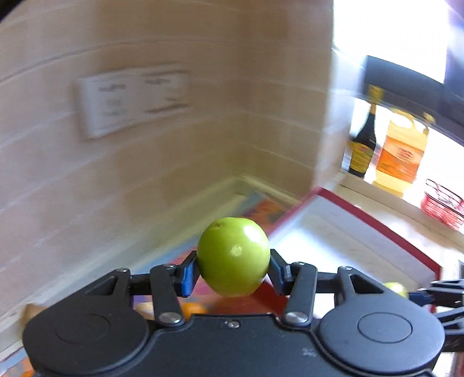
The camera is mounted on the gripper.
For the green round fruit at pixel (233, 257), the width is 4.3 cm.
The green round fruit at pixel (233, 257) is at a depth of 11.6 cm.
